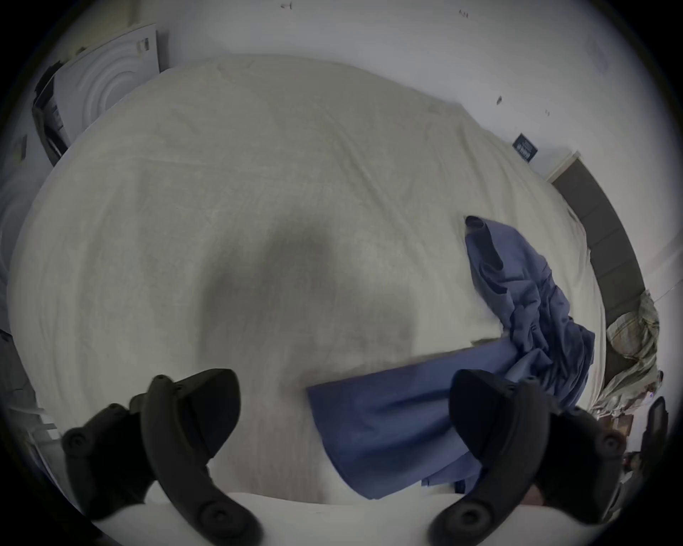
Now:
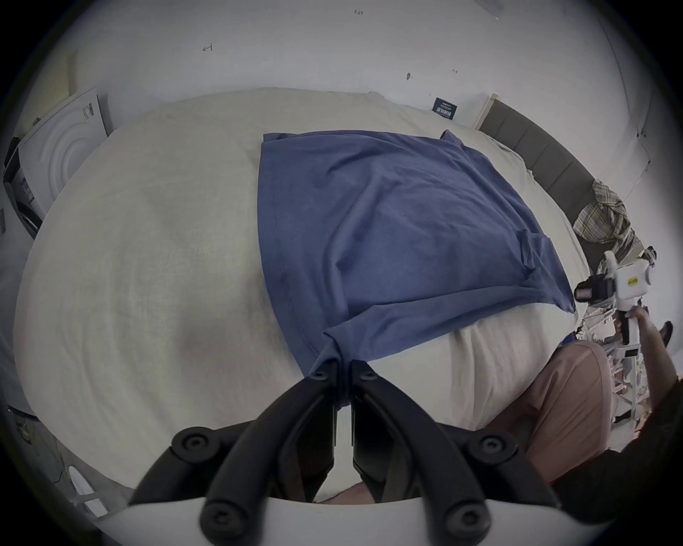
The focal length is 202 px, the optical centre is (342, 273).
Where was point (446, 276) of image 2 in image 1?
hidden
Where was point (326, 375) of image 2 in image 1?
on the gripper
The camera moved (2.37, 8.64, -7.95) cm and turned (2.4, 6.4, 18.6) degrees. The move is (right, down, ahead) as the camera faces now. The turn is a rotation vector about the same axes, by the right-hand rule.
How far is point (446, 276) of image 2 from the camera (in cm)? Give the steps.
Same point in image 1: hidden, so can't triangulate
Depth: about 22.2 cm
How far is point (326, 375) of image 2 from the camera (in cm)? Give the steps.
Same point in image 1: it moves with the camera, so can't triangulate
Depth: about 8.8 cm
